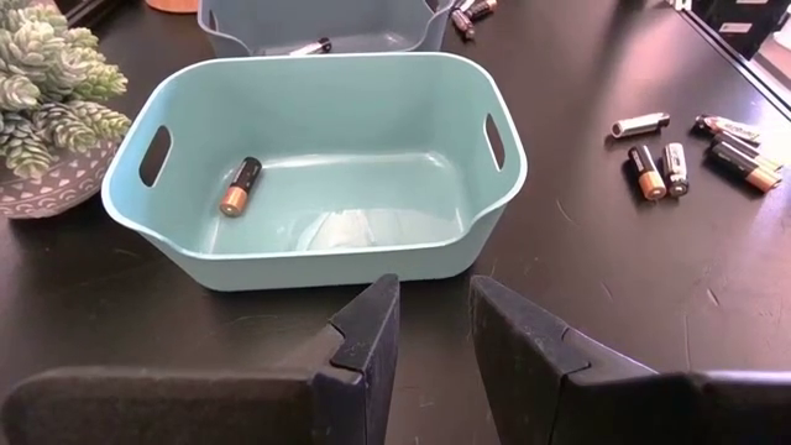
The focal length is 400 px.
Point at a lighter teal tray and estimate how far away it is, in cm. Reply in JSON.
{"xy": [186, 235], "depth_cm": 24.2}
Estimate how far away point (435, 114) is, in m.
0.283
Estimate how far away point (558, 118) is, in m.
0.355
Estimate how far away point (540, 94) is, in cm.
38.1
